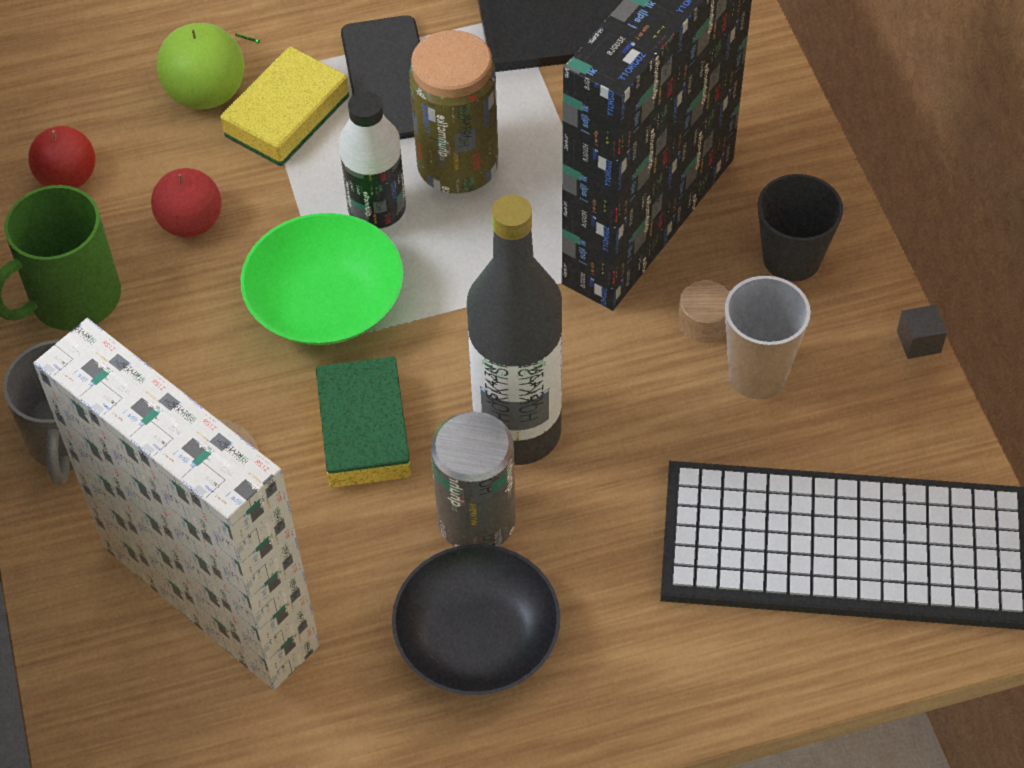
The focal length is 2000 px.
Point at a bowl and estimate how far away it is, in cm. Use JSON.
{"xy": [321, 278], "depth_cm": 182.5}
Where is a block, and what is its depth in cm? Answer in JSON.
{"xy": [921, 331], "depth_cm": 174.8}
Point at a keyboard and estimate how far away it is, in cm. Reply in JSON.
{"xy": [844, 544], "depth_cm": 164.7}
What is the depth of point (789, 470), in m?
1.69
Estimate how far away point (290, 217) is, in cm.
187.2
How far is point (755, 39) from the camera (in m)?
1.99
